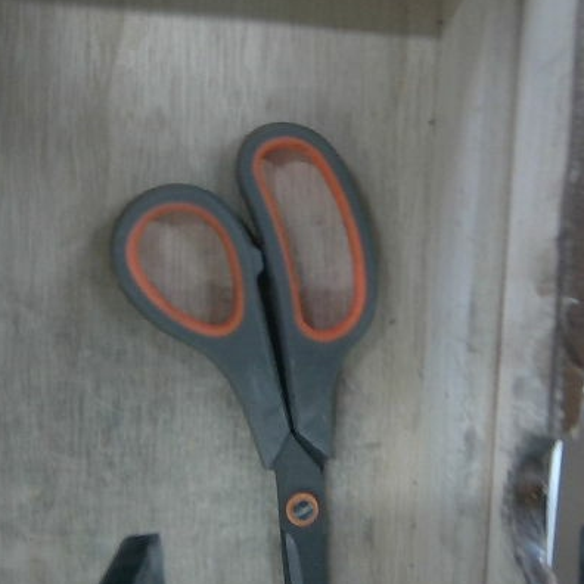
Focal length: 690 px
How far does the hand have to reach forward to get level with the scissors?
[1] 2cm [2] 5cm [3] 3cm
-> [2] 5cm
Which way to the handle located at (317, 350) from the tool tip, left or right?
[1] left [2] right
-> [1] left
Identify whether the scissors is left or right of the gripper in the image.
[1] right [2] left
-> [2] left
Need the vertical delta between the gripper's pointing axis and the handle located at (317, 350) in tool coordinates.
[1] down: 4cm [2] up: 4cm
-> [2] up: 4cm
